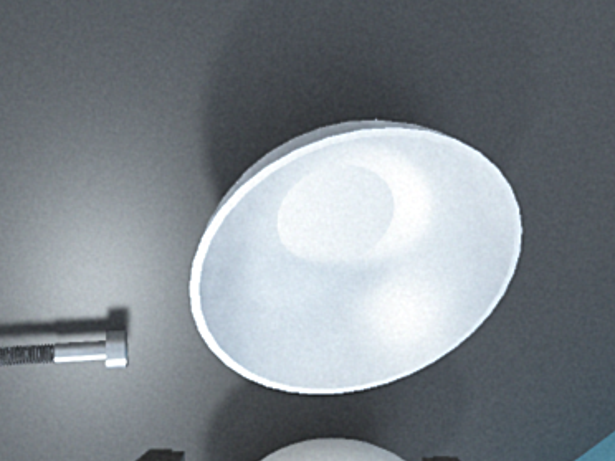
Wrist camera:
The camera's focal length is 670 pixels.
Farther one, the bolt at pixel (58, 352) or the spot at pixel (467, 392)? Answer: The spot at pixel (467, 392).
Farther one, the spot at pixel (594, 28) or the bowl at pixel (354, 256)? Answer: The bowl at pixel (354, 256).
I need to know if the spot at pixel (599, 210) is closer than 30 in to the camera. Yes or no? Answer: Yes.
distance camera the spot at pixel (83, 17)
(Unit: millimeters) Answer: 253 mm.
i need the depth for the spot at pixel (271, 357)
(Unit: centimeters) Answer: 32.4 cm.
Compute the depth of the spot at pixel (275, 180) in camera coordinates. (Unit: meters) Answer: 0.305 m.
